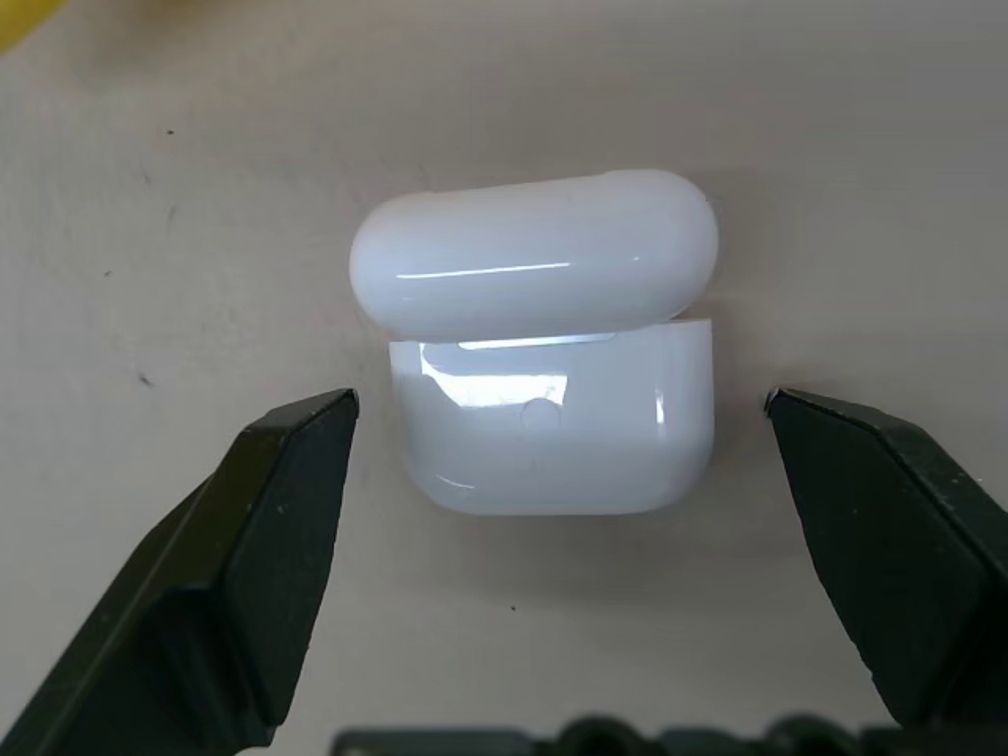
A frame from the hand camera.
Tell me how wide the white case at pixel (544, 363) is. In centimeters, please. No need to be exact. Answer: About 5 cm.
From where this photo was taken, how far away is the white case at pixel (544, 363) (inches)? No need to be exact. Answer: Looks like 4 in.
